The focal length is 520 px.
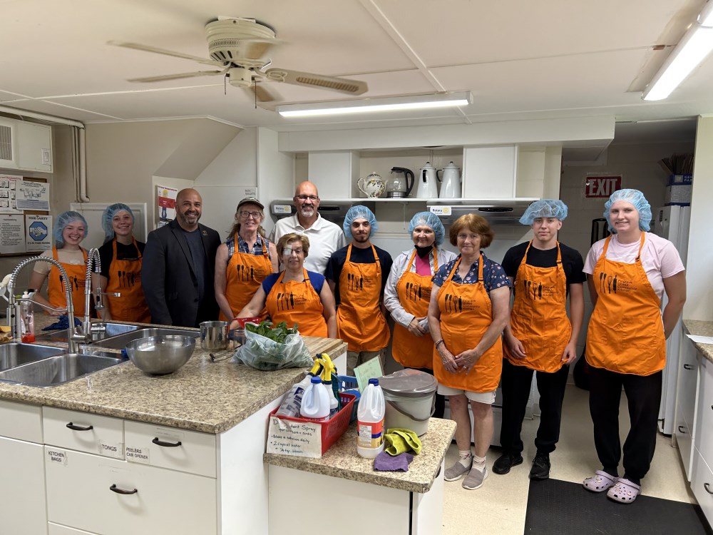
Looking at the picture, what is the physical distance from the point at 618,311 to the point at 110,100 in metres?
3.08

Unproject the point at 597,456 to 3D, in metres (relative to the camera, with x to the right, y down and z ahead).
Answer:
(1.50, 1.18, 3.24)

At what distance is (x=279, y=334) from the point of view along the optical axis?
2072 mm

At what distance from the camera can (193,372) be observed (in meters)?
2.04

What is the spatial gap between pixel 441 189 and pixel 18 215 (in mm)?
3073

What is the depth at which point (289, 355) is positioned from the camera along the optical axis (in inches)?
80.1

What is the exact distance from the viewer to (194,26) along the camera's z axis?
1.82 meters

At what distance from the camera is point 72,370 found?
2248 mm

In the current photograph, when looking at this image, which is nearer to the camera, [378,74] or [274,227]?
[378,74]

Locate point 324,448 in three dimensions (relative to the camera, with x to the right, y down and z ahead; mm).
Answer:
(-104, 592, 1708)

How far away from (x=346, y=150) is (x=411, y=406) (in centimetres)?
267

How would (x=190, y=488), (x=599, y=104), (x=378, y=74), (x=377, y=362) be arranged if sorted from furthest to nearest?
(x=599, y=104), (x=378, y=74), (x=377, y=362), (x=190, y=488)

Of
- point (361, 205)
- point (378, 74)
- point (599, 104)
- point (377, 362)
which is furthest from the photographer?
point (361, 205)

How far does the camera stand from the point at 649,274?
2646mm

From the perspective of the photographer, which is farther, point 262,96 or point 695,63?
point 262,96

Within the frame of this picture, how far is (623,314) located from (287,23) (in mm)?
2127

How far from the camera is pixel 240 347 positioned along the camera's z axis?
7.01 ft

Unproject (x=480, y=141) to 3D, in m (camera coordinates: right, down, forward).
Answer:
(0.86, -0.87, 3.62)

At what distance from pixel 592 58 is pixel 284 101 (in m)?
1.64

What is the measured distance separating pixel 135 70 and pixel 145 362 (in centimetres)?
138

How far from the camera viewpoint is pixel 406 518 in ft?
5.24

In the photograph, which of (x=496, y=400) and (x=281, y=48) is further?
(x=496, y=400)

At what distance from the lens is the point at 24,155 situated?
11.6 ft
